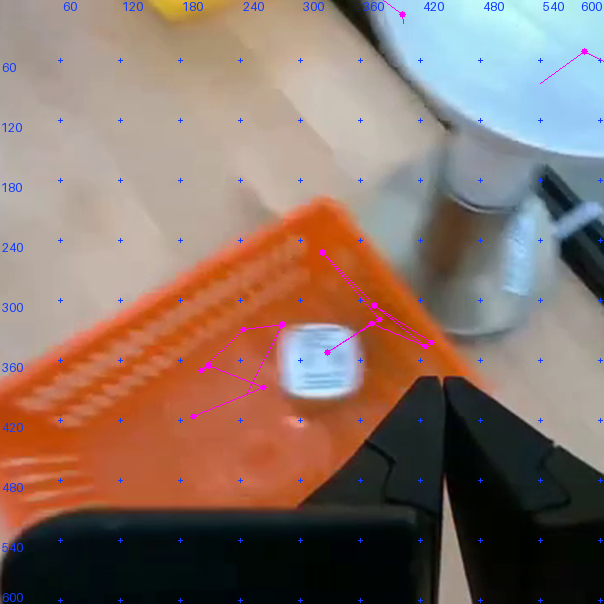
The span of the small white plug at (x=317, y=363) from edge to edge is 3 centimetres.
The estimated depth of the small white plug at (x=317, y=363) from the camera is 21 centimetres.
